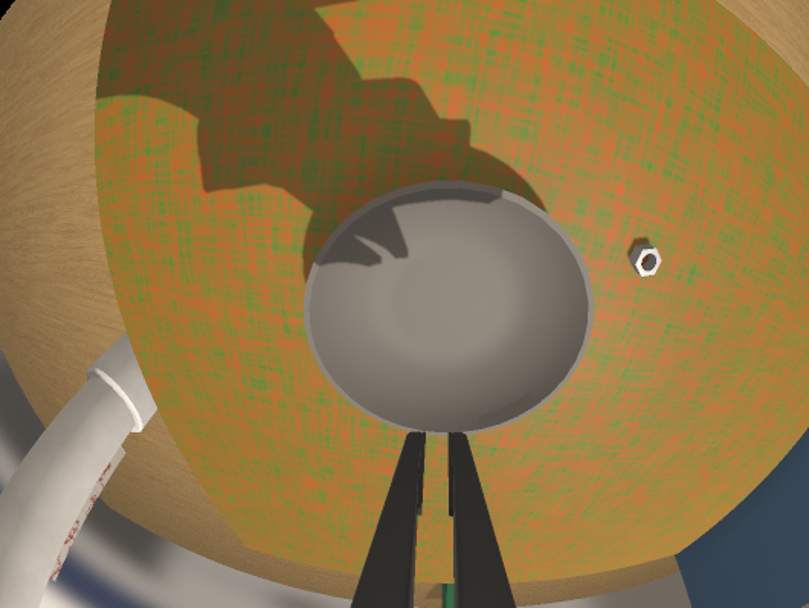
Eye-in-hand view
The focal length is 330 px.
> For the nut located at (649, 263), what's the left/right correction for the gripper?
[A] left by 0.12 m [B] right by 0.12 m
B
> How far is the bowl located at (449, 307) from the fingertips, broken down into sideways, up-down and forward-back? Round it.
Right by 0.01 m, up by 0.01 m, forward by 0.08 m.
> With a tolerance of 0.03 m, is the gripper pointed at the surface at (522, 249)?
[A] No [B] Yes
A
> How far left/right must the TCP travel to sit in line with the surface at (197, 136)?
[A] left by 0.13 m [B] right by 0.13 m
A
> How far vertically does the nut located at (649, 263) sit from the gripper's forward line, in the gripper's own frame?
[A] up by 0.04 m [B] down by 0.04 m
A
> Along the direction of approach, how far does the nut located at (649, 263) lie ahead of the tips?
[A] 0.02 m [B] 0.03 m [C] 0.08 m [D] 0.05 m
C
